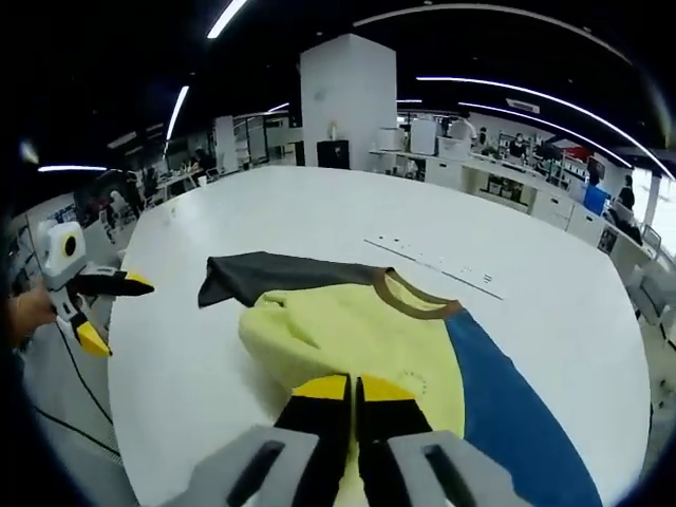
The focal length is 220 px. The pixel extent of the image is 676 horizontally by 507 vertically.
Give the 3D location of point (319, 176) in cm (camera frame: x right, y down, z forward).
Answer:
(-14.8, -47.1, 103.7)

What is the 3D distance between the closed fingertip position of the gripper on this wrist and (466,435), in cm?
14.1

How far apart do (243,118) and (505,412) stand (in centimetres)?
681.0

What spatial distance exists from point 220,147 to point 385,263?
626.6 centimetres

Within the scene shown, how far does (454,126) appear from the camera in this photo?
3.114m

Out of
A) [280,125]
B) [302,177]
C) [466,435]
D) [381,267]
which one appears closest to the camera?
[466,435]

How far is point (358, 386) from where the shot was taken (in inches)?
4.15

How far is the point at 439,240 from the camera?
0.457 meters

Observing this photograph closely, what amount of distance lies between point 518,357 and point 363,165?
2.807 metres

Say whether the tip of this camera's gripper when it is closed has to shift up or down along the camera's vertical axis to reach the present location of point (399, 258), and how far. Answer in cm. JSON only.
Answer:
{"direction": "up", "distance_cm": 7.9}

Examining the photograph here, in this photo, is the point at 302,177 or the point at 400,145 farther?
the point at 400,145

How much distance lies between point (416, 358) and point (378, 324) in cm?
6.6

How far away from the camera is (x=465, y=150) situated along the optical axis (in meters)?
1.786

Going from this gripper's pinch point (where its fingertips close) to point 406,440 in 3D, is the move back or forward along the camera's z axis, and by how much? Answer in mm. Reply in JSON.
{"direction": "back", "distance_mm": 72}

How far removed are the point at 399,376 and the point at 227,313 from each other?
252 millimetres

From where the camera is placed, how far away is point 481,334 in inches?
9.66

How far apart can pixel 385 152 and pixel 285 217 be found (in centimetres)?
211.4

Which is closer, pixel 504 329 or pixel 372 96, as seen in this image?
pixel 504 329

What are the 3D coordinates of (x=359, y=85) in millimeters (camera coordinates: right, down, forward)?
(126, -2264, 2006)

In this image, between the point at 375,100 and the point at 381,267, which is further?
the point at 375,100

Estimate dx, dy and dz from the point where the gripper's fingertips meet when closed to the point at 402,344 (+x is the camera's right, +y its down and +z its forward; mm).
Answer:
(51, 30, 116)

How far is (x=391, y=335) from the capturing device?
256mm

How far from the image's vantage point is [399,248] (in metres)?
0.430

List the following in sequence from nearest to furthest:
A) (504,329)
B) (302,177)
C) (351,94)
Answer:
(504,329), (302,177), (351,94)

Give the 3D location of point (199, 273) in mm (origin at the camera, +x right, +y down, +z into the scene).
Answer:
(-306, 4, 381)

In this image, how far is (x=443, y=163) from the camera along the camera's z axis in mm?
1861

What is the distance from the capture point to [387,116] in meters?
2.533
